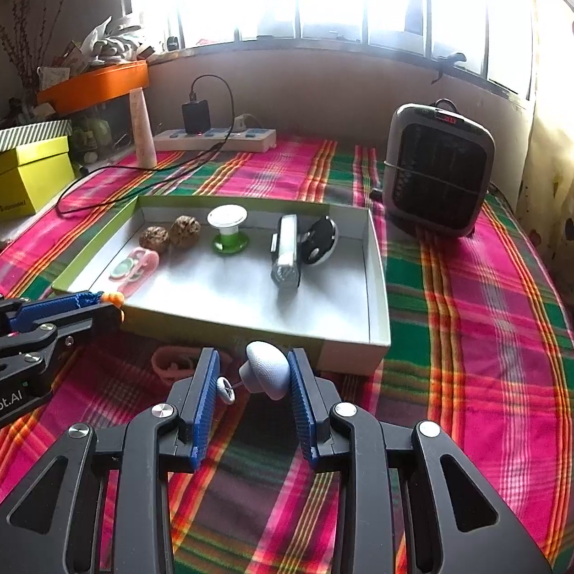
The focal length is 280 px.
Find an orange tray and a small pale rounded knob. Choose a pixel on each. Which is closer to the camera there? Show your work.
Orange tray: pixel (90, 89), depth ≈ 40.6 cm
Small pale rounded knob: pixel (265, 372), depth ≈ 10.3 cm
Comparison: 10.3 < 40.6
Closer to the camera: small pale rounded knob
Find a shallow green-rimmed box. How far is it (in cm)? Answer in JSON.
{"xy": [202, 295], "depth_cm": 21.7}
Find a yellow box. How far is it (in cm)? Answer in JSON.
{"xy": [16, 184], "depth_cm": 33.5}
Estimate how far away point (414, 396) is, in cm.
14.7
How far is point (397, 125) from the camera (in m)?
0.221
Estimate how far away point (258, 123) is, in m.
0.518
